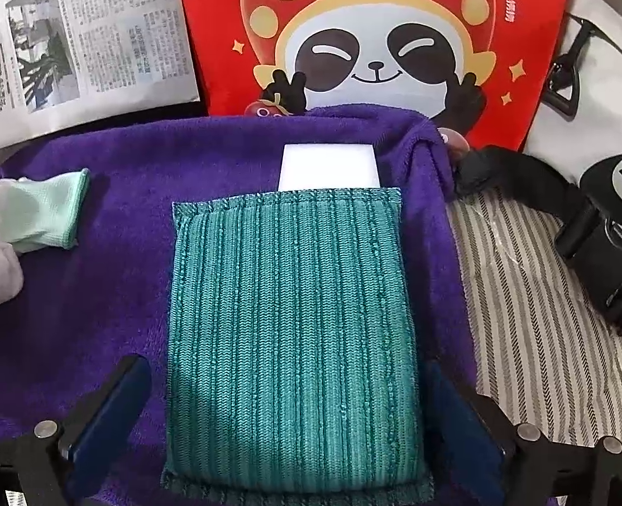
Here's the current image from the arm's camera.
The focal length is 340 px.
Question: Tell me the distance from the camera to the surface at (387, 135).
Answer: Roughly 186 mm.

Question: What's the depth of the surface at (246, 170) in this frame?
Answer: The depth is 210 mm.

Question: I'm wondering how far the surface at (269, 32) is from the surface at (338, 287).
Answer: That's roughly 153 mm.

Question: Give me the depth of the surface at (393, 106).
Answer: I'd estimate 193 mm.

Question: Check which of the surface at (269, 32) and the surface at (70, 393) is farther from the camera.
Answer: I think the surface at (269, 32).

Question: Along the viewing direction, how far away is the surface at (338, 287)?
Answer: Approximately 116 mm.

